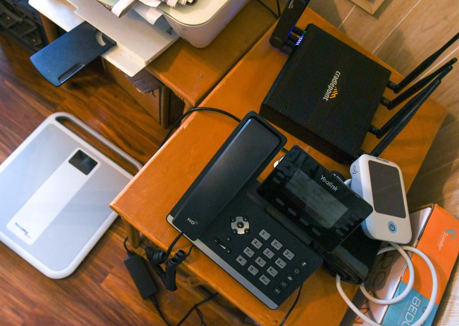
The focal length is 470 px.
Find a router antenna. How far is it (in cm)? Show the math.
Pixel: (408, 112)
Endpoints: (372, 154), (449, 65)
Span in pixels = sqrt((449 - 372)**2 + (154 - 65)**2) = 118 px
True span ~ 17.7 cm
Depth = focal length * true span / span in pixels = 470 * 17.7 / 118 = 70.5 cm
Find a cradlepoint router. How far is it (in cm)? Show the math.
Pixel: (327, 95)
Endpoints: (313, 25), (338, 160)
Span in pixels = sqrt((338 - 313)**2 + (160 - 25)**2) = 137 px
True span ~ 22.1 cm
Depth = focal length * true span / span in pixels = 470 * 22.1 / 137 = 75.8 cm
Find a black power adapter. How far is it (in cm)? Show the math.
Pixel: (141, 276)
Endpoints: (130, 255), (151, 297)
Span in pixels = sqrt((151 - 130)**2 + (297 - 255)**2) = 47 px
True span ~ 10.4 cm
Depth = focal length * true span / span in pixels = 470 * 10.4 / 47 = 104.0 cm
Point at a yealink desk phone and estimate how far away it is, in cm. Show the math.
Pixel: (266, 211)
Endpoints: (196, 178), (338, 244)
Span in pixels = sqrt((338 - 196)**2 + (244 - 178)**2) = 157 px
True span ~ 21.7 cm
Depth = focal length * true span / span in pixels = 470 * 21.7 / 157 = 65.0 cm
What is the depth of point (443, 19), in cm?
79.3
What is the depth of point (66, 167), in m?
1.11
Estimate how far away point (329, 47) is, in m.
0.79
